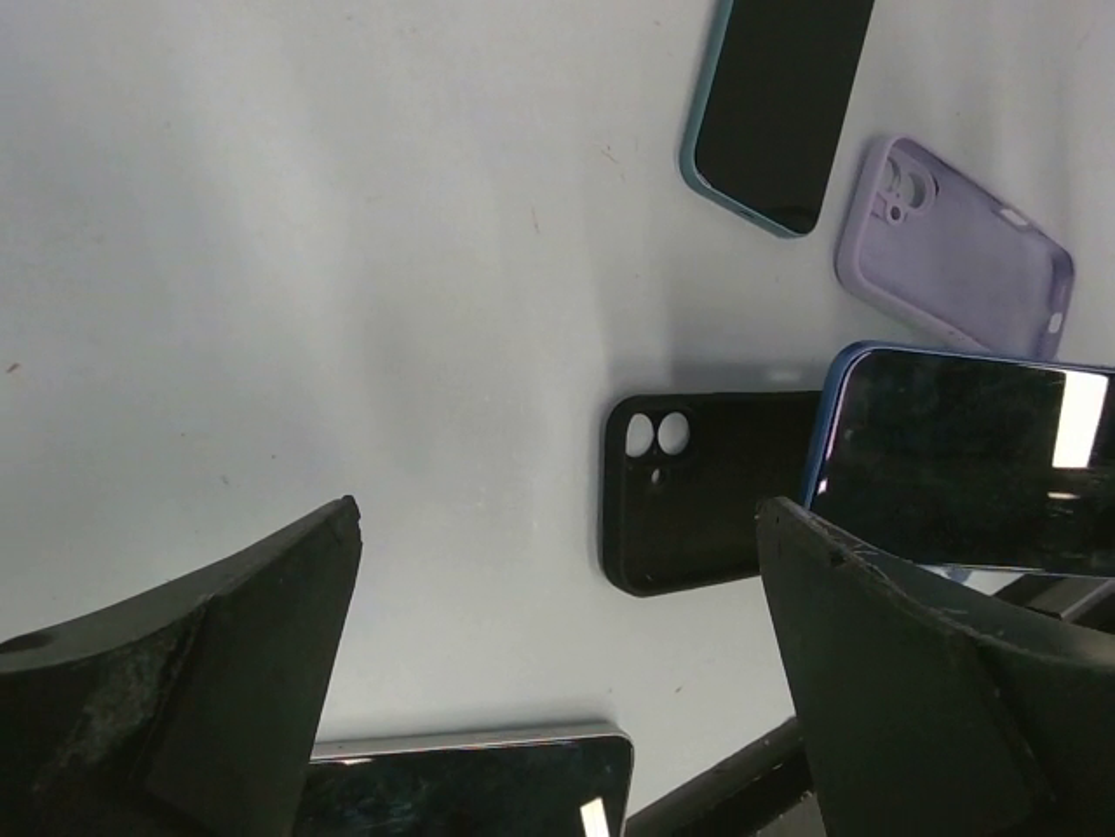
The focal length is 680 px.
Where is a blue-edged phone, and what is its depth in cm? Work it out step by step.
Pixel: (969, 461)
Edge pixels: (955, 563), (978, 355)
Apparent size = √((978 − 955)² + (563 − 355)²) = 209 px
True size ≈ 6.7 cm
Depth = focal length × true size ÷ apparent size = 680 × 6.7 ÷ 209 = 21.8 cm
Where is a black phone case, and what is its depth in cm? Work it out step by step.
Pixel: (675, 527)
Edge pixels: (710, 394), (710, 583)
Apparent size = 583 − 394 = 189 px
True size ≈ 7.6 cm
Depth = focal length × true size ÷ apparent size = 680 × 7.6 ÷ 189 = 27.3 cm
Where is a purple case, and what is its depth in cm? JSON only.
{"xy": [934, 251], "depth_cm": 32.5}
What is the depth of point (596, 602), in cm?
25.6
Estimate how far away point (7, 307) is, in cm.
16.4
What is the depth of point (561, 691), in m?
0.252
